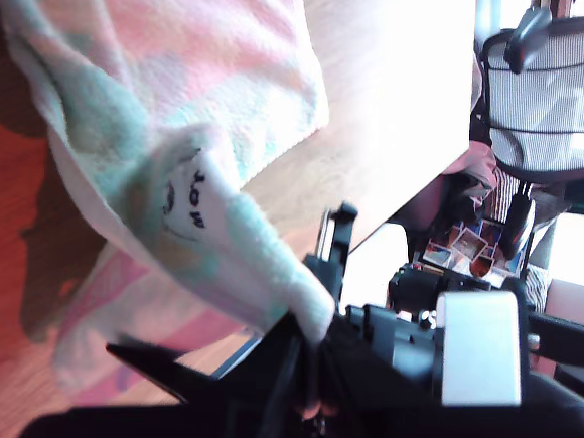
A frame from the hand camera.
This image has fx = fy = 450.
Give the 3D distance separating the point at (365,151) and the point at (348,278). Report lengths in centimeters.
14.8 cm

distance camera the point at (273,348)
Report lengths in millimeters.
101 mm

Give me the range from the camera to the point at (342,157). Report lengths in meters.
0.474 m

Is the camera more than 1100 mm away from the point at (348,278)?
no

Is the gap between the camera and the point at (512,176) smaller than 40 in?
no

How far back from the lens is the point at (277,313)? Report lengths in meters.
0.124 m

